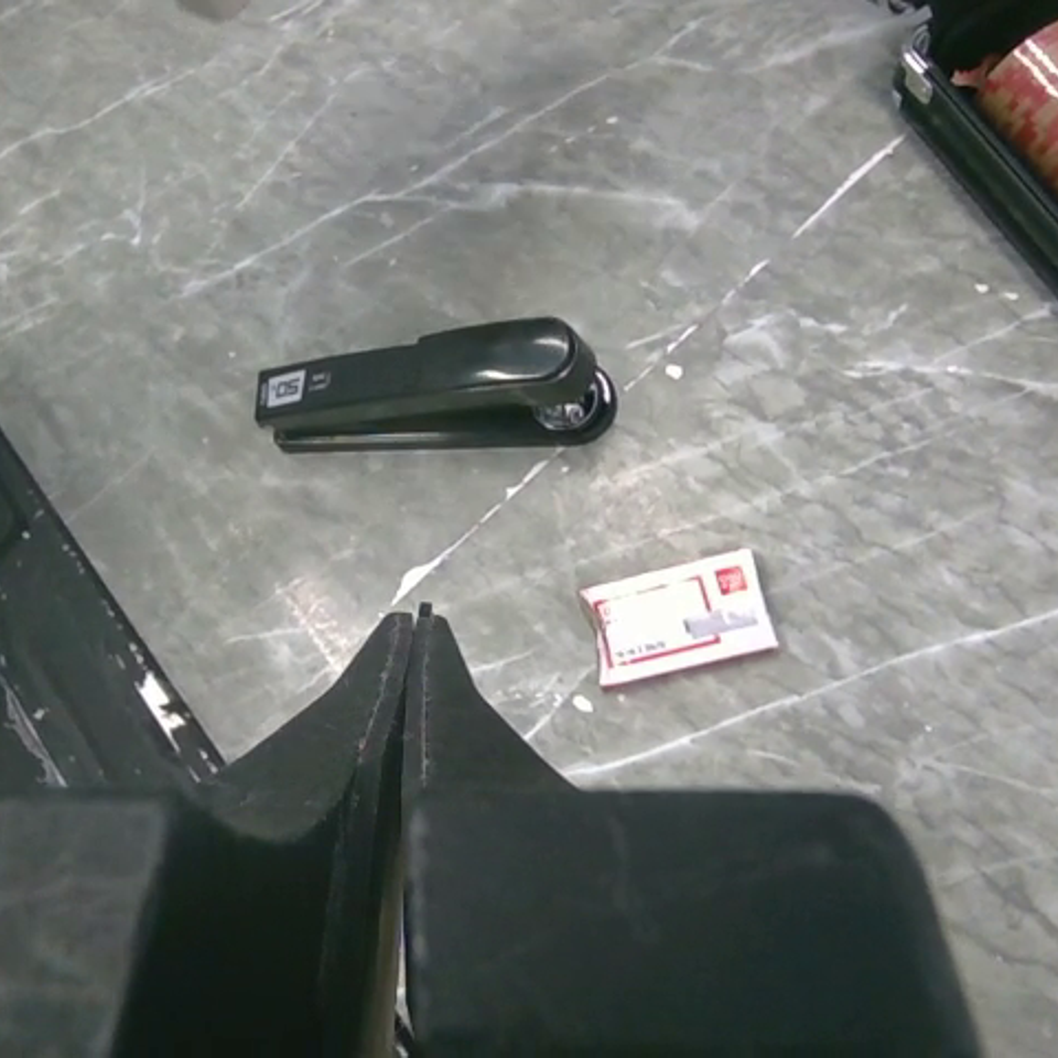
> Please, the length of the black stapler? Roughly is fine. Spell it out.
One hundred forty-nine millimetres.
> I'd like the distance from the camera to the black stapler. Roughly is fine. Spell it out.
Three hundred seventeen millimetres.
